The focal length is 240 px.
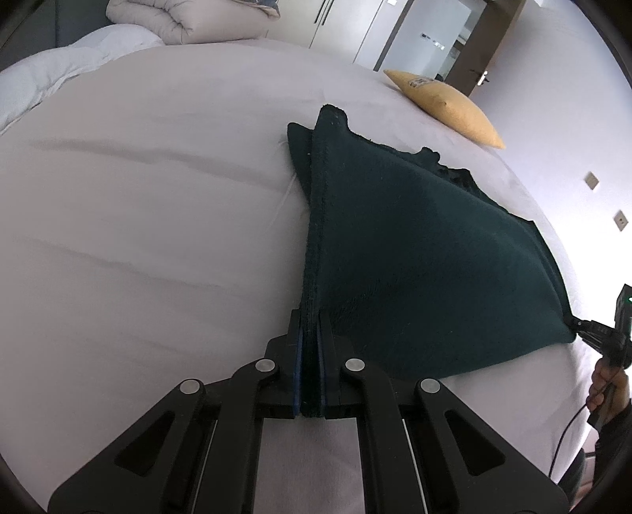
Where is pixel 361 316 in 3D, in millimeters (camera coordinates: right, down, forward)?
(33, 39, 154)

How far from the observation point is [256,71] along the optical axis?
40.2 cm

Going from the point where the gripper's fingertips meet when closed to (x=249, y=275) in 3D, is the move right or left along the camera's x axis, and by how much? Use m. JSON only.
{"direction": "left", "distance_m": 0.037}

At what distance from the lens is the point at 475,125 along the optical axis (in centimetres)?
60.5

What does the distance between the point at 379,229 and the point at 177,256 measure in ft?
0.503

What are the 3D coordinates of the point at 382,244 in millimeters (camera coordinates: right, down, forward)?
(56, -10, 189)

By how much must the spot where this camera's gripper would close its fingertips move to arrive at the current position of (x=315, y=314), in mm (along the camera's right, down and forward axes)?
(3, -3, 5)

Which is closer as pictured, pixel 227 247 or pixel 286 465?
pixel 286 465

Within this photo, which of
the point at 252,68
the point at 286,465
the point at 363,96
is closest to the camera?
the point at 286,465

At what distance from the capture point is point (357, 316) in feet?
0.502

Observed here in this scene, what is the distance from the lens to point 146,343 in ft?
0.332

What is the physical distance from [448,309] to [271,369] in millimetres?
165

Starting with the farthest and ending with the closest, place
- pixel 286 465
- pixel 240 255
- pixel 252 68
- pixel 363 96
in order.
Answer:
pixel 363 96
pixel 252 68
pixel 240 255
pixel 286 465

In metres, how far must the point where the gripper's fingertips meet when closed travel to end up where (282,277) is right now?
0.035

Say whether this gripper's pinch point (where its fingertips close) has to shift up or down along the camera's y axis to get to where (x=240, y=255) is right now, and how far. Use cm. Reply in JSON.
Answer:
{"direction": "up", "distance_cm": 3.6}

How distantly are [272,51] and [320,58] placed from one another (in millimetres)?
241

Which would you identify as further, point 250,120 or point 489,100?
point 489,100

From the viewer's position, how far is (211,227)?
156 millimetres

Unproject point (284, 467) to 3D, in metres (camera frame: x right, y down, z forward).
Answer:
(-0.013, 0.104, 0.088)

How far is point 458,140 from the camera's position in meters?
0.616

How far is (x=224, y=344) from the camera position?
0.117 meters

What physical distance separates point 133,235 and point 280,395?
0.138 meters

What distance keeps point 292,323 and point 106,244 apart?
0.434 ft

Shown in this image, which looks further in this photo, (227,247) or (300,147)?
(300,147)

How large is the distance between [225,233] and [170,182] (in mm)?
71

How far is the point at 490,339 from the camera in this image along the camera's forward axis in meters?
0.177

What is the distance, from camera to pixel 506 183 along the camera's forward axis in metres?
0.562
